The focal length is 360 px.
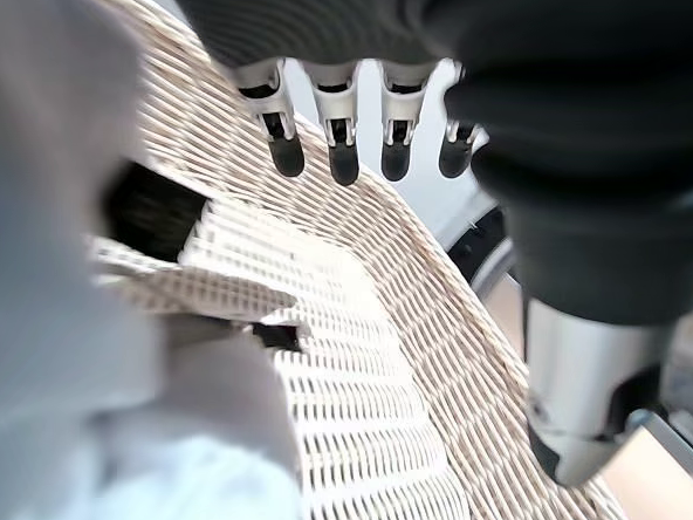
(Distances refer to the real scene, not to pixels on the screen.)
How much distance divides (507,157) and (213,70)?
228 millimetres

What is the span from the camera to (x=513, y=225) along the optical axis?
6.7cm

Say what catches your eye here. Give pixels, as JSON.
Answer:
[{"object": "cloth", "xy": [74, 326]}]

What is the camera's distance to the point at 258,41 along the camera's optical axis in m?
0.081

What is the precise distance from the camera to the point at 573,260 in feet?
0.203

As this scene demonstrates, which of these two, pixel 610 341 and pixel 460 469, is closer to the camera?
pixel 610 341

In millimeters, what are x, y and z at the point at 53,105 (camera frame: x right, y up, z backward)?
(-70, 37, -91)

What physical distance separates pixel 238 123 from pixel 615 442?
10.10 inches

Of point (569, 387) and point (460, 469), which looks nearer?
point (569, 387)

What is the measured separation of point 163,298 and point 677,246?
163 millimetres

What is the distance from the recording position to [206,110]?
0.800 feet

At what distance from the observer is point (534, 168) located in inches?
2.29

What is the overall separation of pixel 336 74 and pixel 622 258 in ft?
0.313

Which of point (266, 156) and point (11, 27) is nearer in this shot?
point (11, 27)

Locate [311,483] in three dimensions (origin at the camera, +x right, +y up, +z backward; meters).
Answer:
(-0.016, -0.105, -0.170)

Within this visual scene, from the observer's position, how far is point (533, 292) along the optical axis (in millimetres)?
72

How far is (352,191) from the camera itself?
0.317m

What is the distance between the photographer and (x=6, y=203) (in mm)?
79
